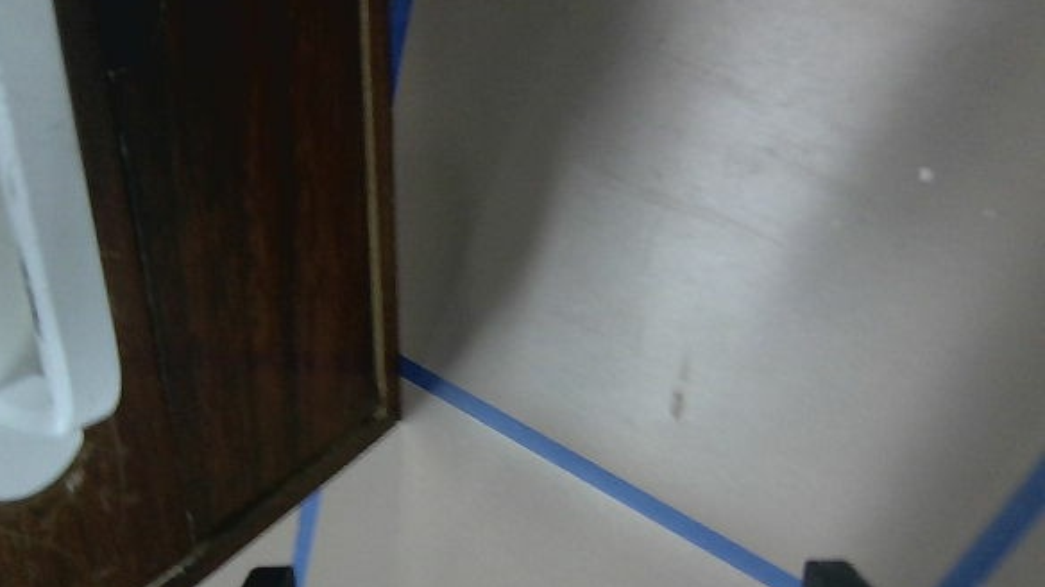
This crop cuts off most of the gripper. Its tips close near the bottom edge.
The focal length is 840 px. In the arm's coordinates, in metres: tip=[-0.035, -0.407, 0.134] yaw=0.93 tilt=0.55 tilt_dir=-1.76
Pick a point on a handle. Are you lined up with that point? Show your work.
Handle: at (0, 272)
Going straight down, the gripper lands at: (739, 333)
Error right in the picture: about -0.114 m
Error up in the picture: about 0.052 m
Picture right, in the arm's axes = (cos(yaw), sin(yaw)) = (cos(0.93), sin(0.93)) = (0.598, 0.802)
Picture up, in the arm's axes = (-sin(yaw), cos(yaw)) = (-0.802, 0.598)
Move = error right * picture right + error up * picture up = -0.114 * (0.598, 0.802) + 0.052 * (-0.802, 0.598) = (-0.110, -0.060) m
Target = tip + move = (-0.035, -0.407) + (-0.110, -0.060) = (-0.145, -0.467) m
Length of the move = sqrt((-0.110)^2 + (-0.060)^2) = 0.125 m
Lined up (within 0.02 m)? 0.125 >= 0.02, so no
